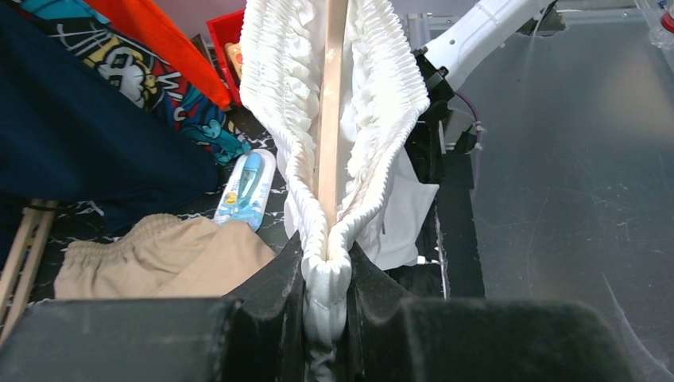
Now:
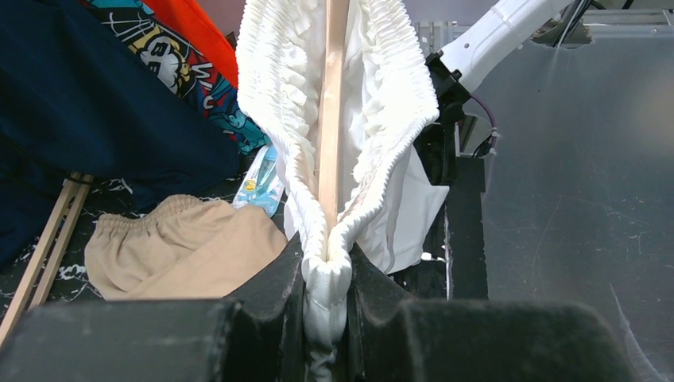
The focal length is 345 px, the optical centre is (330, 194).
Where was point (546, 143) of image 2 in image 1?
[530, 134]
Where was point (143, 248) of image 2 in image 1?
[120, 277]
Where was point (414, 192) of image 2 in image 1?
[404, 192]
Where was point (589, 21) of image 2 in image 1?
[562, 8]
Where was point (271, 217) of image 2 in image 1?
[256, 231]
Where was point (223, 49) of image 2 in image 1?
[191, 56]
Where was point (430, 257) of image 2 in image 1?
[424, 260]
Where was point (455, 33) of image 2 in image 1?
[430, 25]
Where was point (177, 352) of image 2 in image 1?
on the gripper
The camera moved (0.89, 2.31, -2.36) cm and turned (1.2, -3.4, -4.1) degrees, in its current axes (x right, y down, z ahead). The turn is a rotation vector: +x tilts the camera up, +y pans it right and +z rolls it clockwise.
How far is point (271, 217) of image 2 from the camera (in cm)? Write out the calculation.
In image 1: (256, 231)
Lens distortion: small
Corrected for the turn = (256, 231) rotated by (-1.2, 3.4, 4.1) degrees = (274, 233)
Disparity in y = 233 - 217 = 16 px
Pixels from centre = 233 - 194 = 39 px
Depth = (focal length * move down - pixels from centre * move ahead) / disparity = (345 * 2.31 - 39 * (-2.36)) / 16 = (796.95 - (-92.04)) / 16 = 888.99 / 16 = 55.6 cm
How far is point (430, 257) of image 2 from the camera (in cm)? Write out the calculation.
In image 1: (424, 260)
Lens distortion: small
Corrected for the turn = (424, 260) rotated by (-1.2, 3.4, 4.1) degrees = (441, 276)
Disparity in y = 276 - 257 = 19 px
Pixels from centre = 276 - 194 = 82 px
Depth = (focal length * move down - pixels from centre * move ahead) / disparity = (345 * 2.31 - 82 * (-2.36)) / 19 = (796.95 - (-193.52)) / 19 = 990.47 / 19 = 52.1 cm
